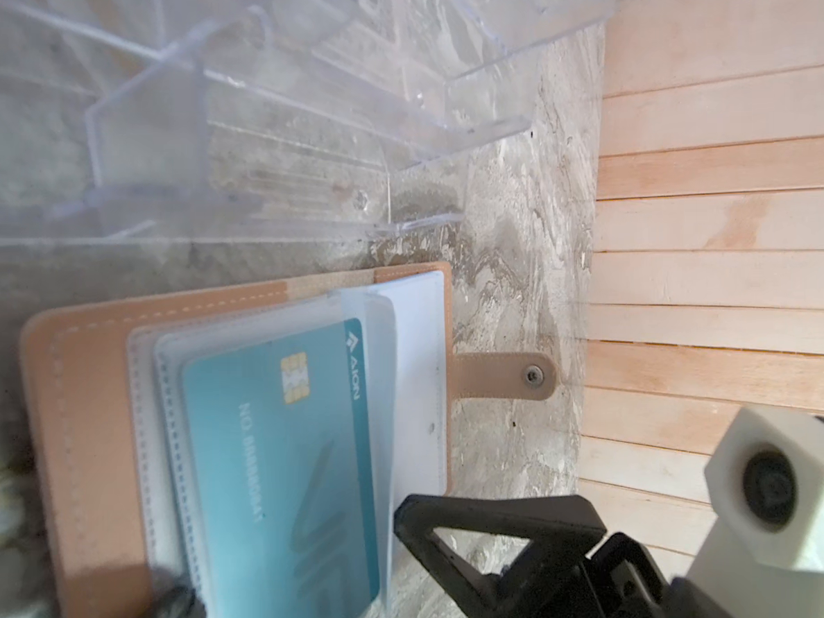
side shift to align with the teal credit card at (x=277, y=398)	left: 0.04 m
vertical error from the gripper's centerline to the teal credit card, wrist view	up: 0.03 m
